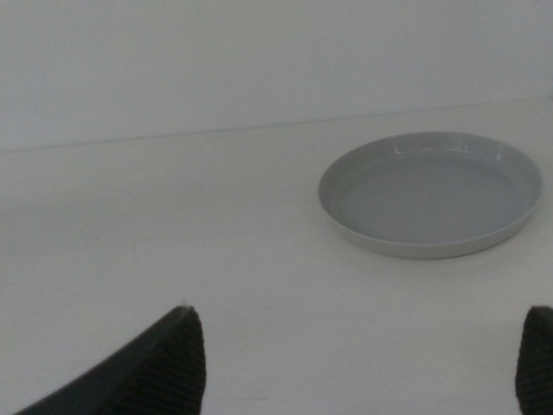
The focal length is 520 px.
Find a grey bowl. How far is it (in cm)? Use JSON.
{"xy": [429, 195], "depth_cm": 45.2}
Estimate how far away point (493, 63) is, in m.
0.59
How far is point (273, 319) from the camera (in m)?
0.35
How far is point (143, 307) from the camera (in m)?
0.38
